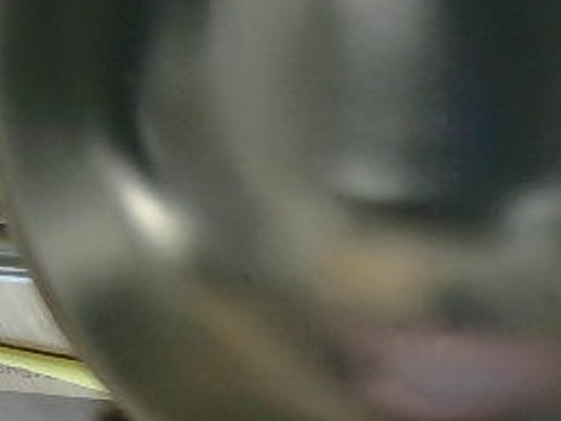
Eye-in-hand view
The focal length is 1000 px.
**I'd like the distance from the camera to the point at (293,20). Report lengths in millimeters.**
about 124 millimetres

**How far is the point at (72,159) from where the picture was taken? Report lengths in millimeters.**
about 119 millimetres

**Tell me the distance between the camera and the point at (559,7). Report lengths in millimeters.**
about 126 millimetres

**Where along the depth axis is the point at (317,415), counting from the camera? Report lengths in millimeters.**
about 107 millimetres

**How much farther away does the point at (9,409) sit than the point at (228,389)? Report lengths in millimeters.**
about 511 millimetres

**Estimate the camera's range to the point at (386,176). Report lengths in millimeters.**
about 118 millimetres

